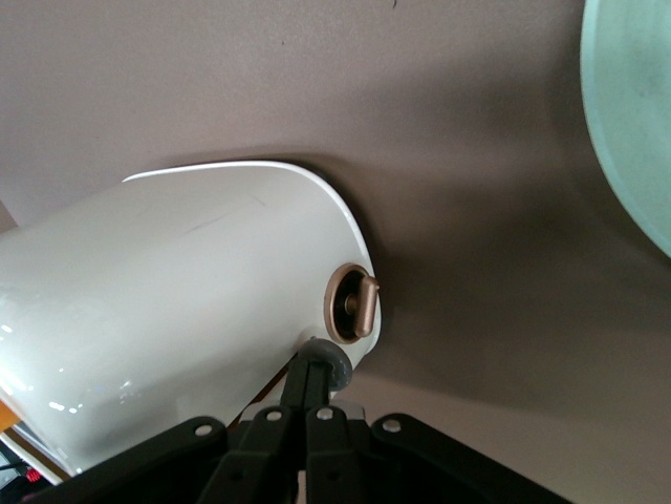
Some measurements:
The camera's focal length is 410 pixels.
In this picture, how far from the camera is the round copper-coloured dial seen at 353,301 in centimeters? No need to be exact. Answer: 20 centimeters
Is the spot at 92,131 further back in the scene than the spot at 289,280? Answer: Yes
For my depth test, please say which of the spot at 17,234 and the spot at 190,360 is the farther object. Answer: The spot at 17,234
